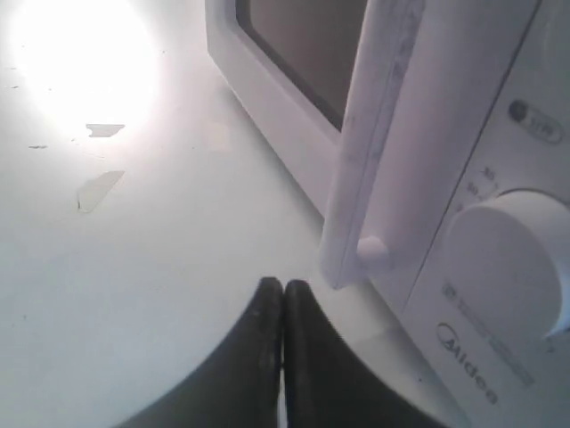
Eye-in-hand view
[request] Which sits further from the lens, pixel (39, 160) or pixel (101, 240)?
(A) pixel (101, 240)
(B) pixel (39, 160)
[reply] B
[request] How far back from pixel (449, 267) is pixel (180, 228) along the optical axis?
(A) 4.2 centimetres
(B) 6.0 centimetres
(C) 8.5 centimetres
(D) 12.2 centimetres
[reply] D
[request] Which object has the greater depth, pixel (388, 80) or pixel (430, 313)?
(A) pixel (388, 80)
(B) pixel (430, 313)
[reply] B
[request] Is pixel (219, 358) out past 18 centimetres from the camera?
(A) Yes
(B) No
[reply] B
